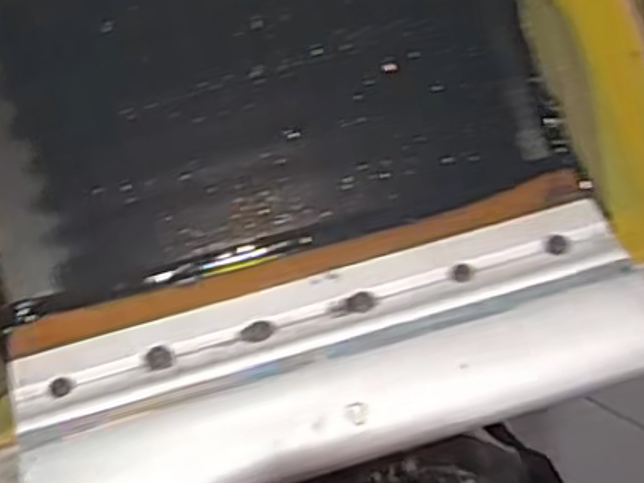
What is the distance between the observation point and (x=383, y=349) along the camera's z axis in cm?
44.1

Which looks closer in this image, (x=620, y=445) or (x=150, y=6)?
(x=150, y=6)

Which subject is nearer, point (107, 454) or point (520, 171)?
point (107, 454)

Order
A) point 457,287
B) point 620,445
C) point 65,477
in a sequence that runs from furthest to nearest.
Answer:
1. point 620,445
2. point 457,287
3. point 65,477

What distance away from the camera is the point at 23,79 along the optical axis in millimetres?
489

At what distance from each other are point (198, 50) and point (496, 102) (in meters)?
0.17

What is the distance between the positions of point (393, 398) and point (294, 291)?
79mm

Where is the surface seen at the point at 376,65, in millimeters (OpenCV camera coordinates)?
(30, -97, 520)

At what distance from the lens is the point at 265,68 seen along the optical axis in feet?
1.70

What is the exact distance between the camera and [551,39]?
0.52 m

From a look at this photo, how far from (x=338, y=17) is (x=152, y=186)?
13.9cm

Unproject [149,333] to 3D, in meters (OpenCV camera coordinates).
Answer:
(-0.084, 0.045, 0.461)

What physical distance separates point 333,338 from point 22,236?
0.552ft

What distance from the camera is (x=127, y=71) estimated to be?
505 millimetres

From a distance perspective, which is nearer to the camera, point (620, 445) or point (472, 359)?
point (472, 359)

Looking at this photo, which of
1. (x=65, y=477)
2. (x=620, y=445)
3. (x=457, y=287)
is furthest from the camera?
(x=620, y=445)

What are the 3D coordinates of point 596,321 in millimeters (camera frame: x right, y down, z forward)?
(127, 37, 441)

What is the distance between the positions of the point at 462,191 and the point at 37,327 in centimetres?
22.8

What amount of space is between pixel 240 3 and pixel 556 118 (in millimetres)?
184

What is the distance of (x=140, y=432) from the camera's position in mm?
427

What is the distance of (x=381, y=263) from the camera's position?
47.2 cm

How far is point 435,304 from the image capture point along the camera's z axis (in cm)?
45.6

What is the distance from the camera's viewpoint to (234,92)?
0.52m
